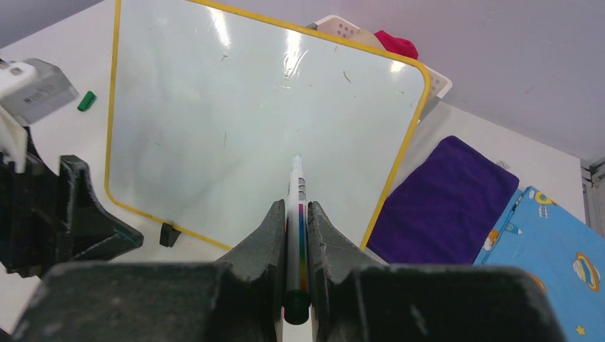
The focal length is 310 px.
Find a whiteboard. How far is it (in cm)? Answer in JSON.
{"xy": [242, 92], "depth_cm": 33.1}
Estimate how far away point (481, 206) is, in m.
0.500
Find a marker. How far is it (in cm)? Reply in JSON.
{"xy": [297, 299], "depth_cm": 9.1}
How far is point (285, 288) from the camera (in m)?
0.094
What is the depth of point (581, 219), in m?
0.530
